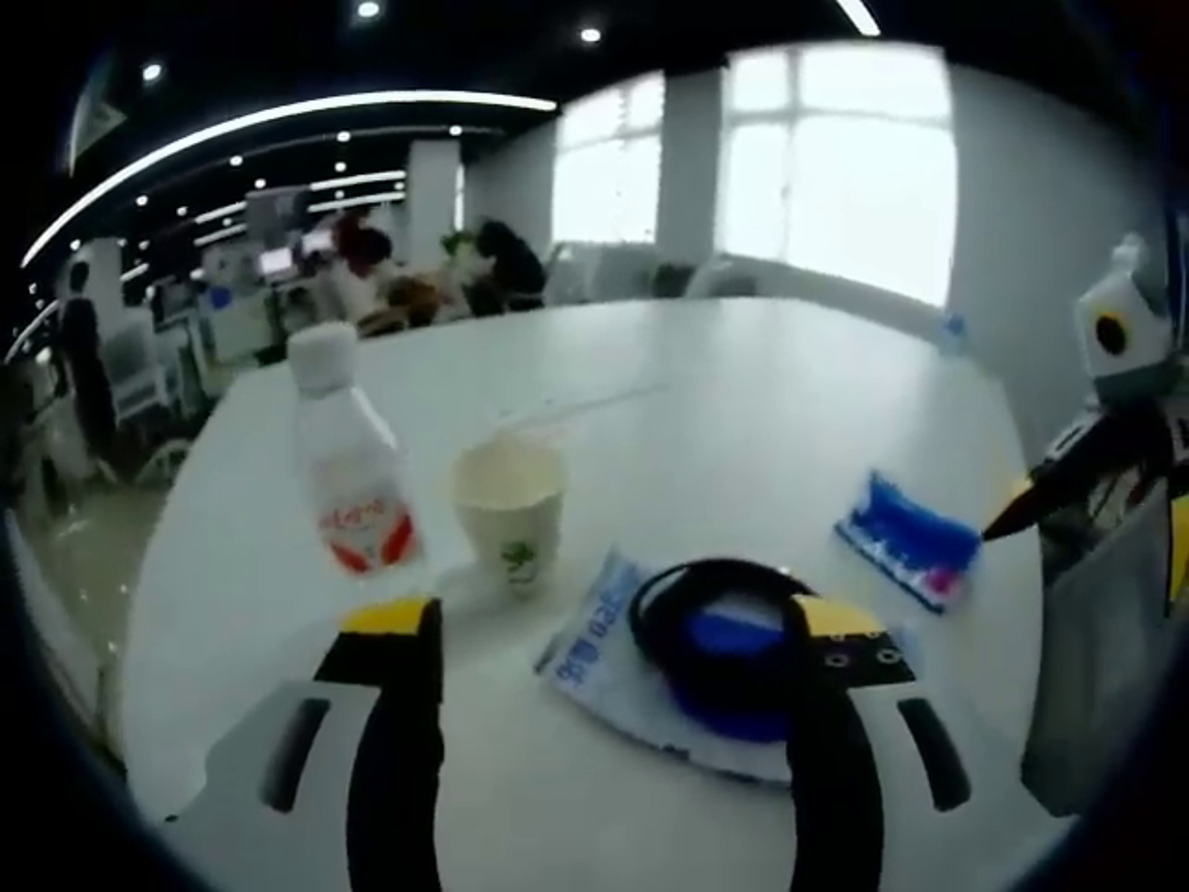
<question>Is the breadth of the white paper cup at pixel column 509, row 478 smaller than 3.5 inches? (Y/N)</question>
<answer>Y.</answer>
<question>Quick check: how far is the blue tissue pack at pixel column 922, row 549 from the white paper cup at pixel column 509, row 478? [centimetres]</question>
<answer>32.2 centimetres.</answer>
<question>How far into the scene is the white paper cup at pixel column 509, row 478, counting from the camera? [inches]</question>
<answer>8.8 inches.</answer>
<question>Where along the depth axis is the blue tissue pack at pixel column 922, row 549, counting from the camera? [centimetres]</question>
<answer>23.9 centimetres.</answer>
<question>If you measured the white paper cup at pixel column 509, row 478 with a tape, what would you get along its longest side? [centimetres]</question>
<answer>9.3 centimetres.</answer>
